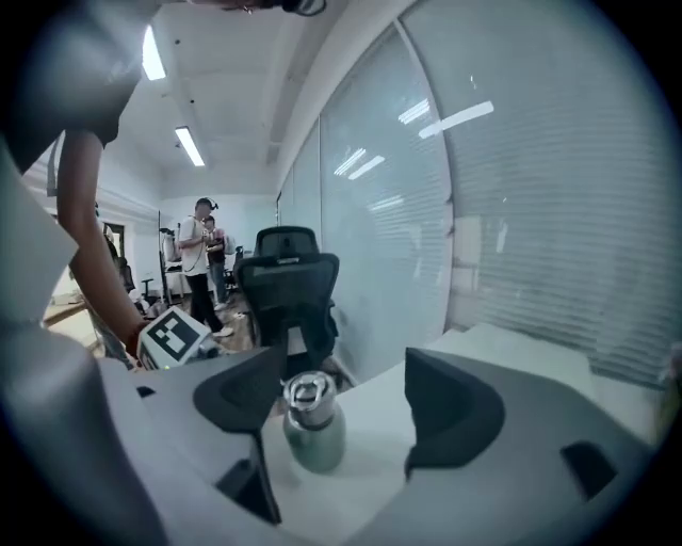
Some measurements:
Please tell me the depth of point (342, 167) as seen from the camera.
A. 19 inches B. 9 inches C. 37 inches D. 5 inches
=> C
distance from point (443, 390) to point (371, 123)?
A. 29 inches B. 40 inches C. 79 inches D. 56 inches
=> B
How much distance separates the camera from point (355, 139)?
A. 31 inches B. 46 inches C. 68 inches
=> A
Does point (323, 246) fall at a range of less than 20 inches from the camera?
A. Yes B. No
=> B
